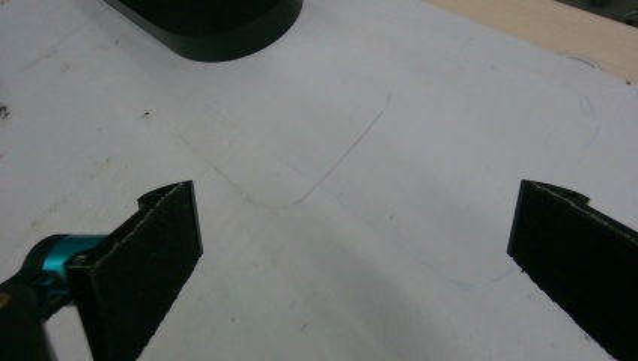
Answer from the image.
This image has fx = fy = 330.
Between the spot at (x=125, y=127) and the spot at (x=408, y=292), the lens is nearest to the spot at (x=408, y=292).
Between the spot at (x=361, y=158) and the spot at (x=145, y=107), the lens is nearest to the spot at (x=361, y=158).
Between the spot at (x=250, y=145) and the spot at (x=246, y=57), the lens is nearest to the spot at (x=250, y=145).
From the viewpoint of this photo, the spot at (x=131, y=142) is 27.4 centimetres away.
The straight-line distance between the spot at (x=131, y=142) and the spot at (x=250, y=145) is 10.6 centimetres.
